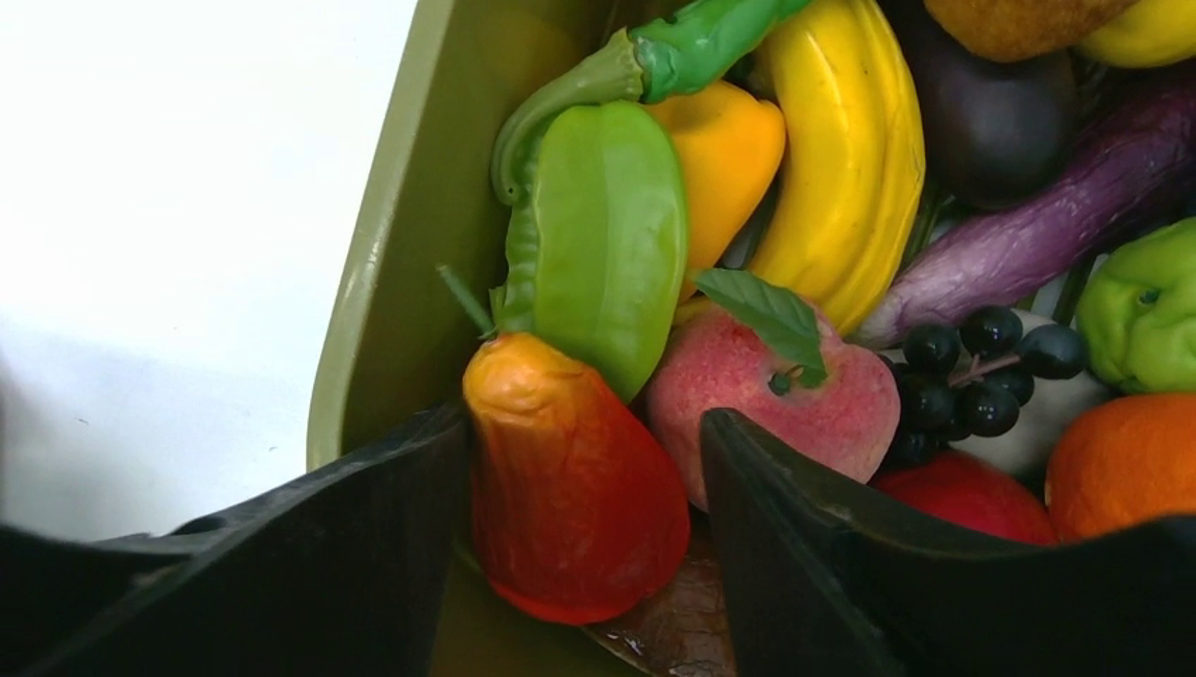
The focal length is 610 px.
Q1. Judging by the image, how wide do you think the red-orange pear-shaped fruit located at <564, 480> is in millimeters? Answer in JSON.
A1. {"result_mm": 52}

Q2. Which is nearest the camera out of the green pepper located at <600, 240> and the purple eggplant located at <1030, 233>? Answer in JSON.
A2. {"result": "green pepper"}

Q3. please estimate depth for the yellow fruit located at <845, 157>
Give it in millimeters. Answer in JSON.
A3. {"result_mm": 187}

